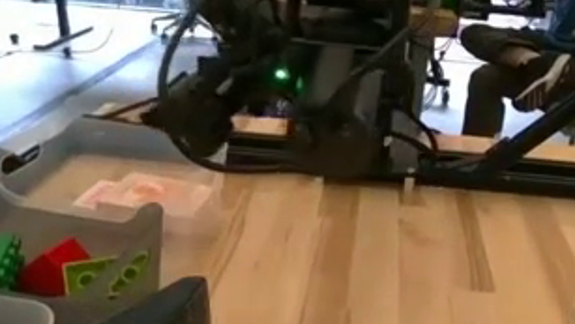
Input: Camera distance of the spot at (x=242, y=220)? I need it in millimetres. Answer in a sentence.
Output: I'd estimate 633 mm.
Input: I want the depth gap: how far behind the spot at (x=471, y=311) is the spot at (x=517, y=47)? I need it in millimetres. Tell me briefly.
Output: Around 1539 mm deeper.
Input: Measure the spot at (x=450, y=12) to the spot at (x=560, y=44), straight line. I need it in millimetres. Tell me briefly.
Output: Straight line: 395 mm.
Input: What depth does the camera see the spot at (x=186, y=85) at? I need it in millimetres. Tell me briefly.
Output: 440 mm from the camera.
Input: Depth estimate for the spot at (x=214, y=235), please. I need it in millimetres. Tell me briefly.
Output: Maybe 608 mm.
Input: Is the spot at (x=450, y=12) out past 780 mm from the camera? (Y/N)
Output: Y
